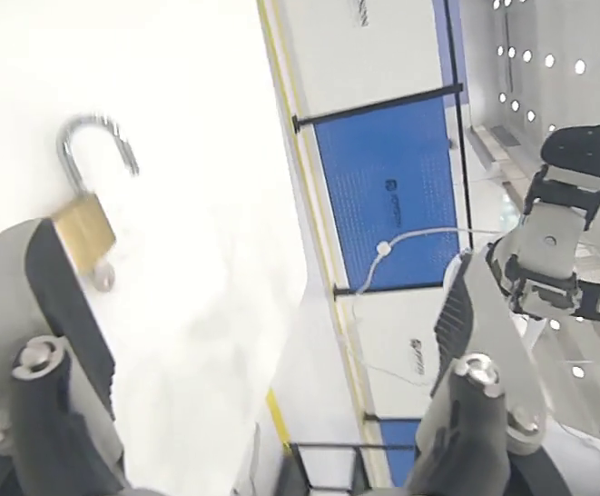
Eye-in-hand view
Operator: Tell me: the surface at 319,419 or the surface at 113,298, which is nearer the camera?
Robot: the surface at 113,298
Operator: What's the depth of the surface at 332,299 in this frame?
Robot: about 3.89 meters
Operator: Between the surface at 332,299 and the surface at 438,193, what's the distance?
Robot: about 1.28 meters
